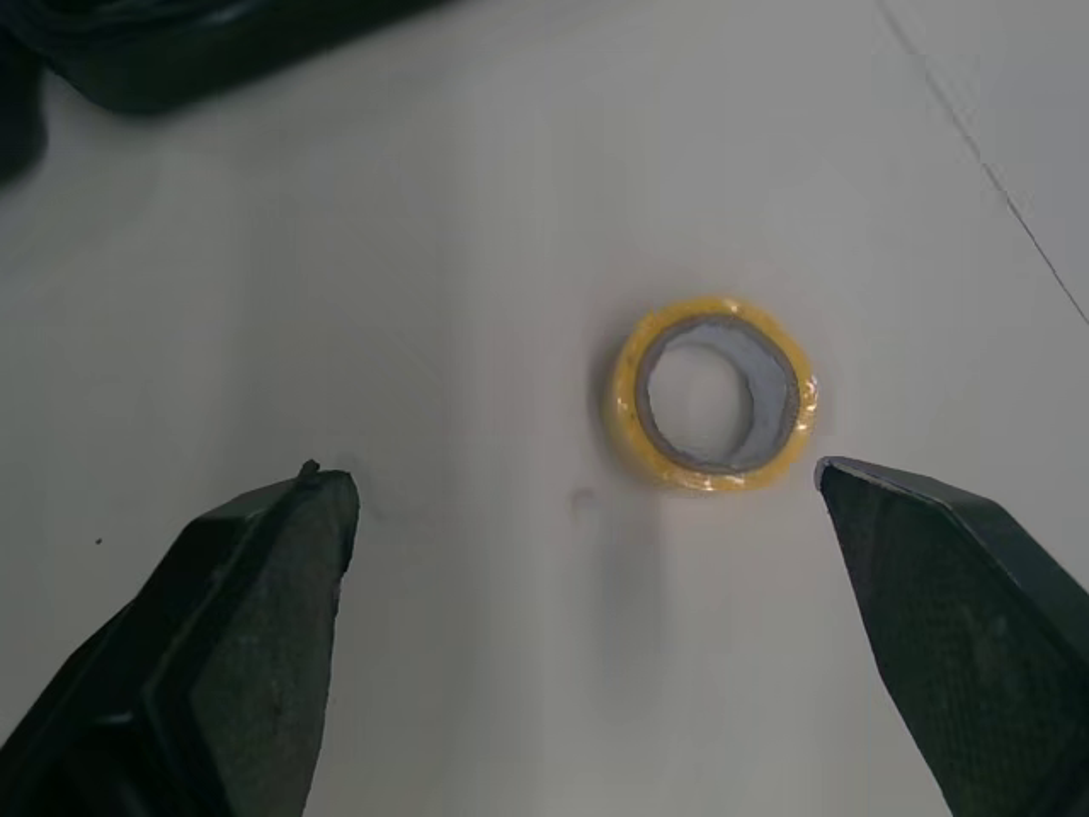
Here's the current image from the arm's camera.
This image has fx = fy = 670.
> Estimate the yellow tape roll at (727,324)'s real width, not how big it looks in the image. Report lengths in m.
My estimate is 0.046 m.
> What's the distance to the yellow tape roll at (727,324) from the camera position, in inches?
Close to 5.9 in.
